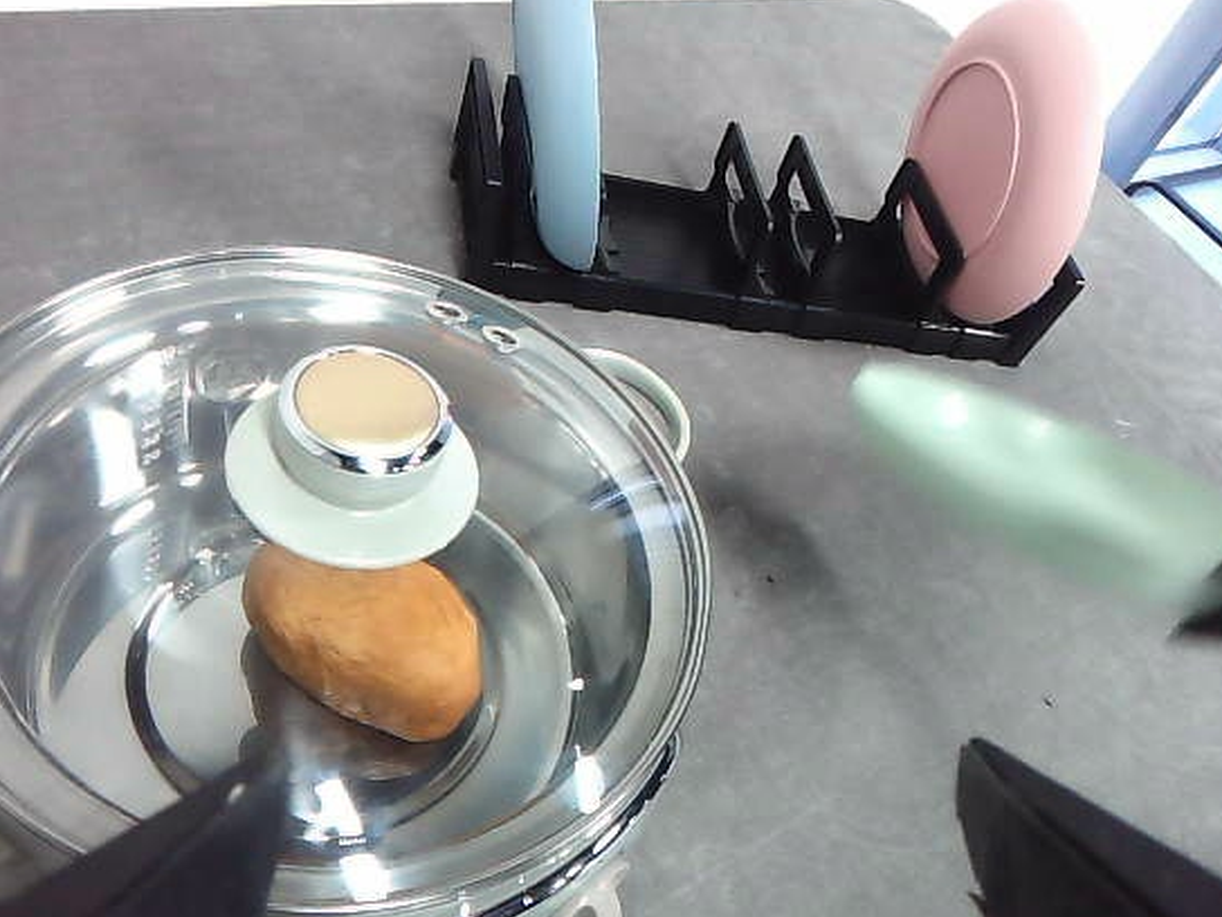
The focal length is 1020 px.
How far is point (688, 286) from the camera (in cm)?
66.0
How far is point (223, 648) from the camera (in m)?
0.39
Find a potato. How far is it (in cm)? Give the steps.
Position in the image: (376, 641)
Endpoints: (258, 632), (478, 659)
Apparent size = √((478 - 258)² + (659 - 632)²) = 222 px
Real size ≈ 7.6 cm
Distance = focal length · real size / apparent size = 1020 · 7.6 / 222 = 34.9 cm
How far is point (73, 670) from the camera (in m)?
0.36
